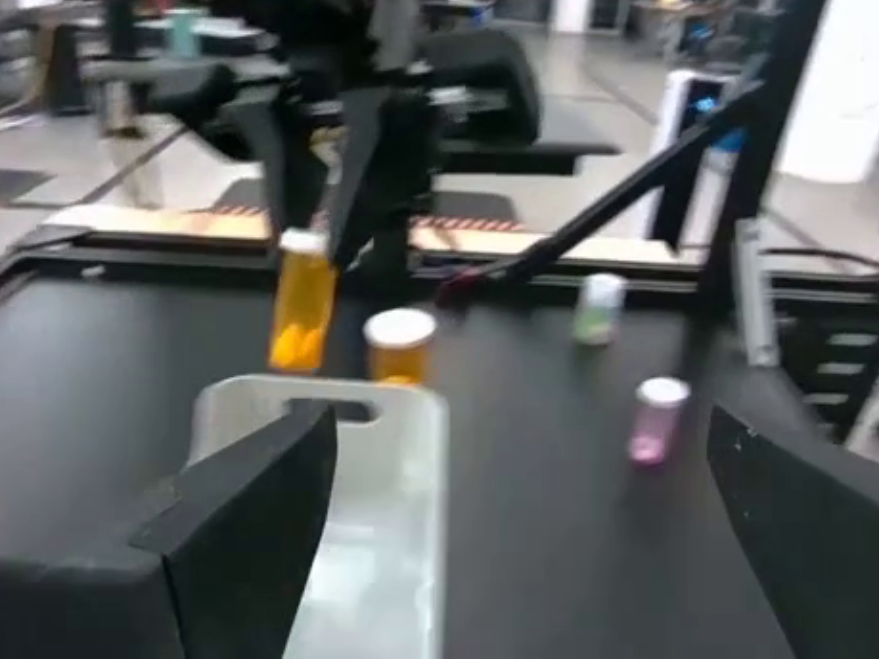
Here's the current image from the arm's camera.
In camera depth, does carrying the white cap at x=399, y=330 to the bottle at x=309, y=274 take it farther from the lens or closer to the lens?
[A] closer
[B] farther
[A]
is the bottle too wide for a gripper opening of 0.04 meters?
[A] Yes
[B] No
[B]
